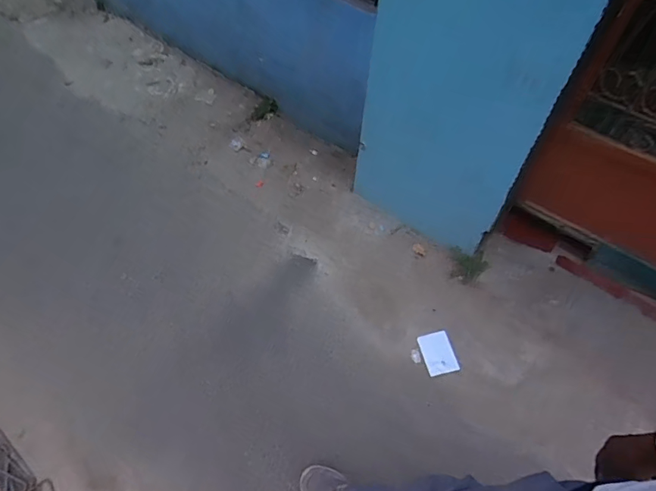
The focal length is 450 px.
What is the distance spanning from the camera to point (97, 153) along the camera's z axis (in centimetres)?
206.1

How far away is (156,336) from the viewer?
1.54 m

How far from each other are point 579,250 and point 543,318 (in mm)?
269

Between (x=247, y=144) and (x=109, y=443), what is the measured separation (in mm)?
1350

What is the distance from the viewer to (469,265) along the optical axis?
167.9 centimetres

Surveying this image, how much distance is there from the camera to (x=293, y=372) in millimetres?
1499

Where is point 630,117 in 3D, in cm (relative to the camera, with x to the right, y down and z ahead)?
(80.8, -34.3, 120.1)

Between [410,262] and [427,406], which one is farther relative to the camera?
[410,262]

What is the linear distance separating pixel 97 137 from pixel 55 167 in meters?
0.24

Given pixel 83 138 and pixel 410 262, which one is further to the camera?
pixel 83 138

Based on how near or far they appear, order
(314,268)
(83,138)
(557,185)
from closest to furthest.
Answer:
(557,185) → (314,268) → (83,138)

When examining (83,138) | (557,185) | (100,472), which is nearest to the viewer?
(100,472)

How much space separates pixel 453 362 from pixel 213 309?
2.822 feet

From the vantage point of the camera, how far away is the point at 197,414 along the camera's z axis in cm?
140.5

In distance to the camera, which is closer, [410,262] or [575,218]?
[575,218]

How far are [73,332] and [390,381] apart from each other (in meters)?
1.08

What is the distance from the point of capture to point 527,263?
1.64 meters

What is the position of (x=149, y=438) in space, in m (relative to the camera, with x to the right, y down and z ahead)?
(-0.534, 0.578, 1.344)

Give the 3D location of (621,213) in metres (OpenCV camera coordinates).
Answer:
(0.910, -0.101, 1.393)

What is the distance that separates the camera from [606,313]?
60.53 inches

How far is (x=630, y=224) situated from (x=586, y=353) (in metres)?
0.45

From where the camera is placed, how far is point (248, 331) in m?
1.58

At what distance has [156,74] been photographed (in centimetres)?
238.2
